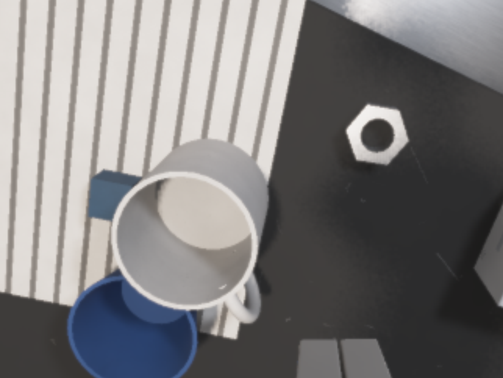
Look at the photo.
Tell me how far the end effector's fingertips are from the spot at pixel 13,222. 41.1cm.
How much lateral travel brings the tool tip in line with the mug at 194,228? Left by 8.8cm.
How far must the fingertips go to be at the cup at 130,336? 36.6cm.
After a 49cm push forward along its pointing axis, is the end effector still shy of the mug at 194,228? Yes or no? No.
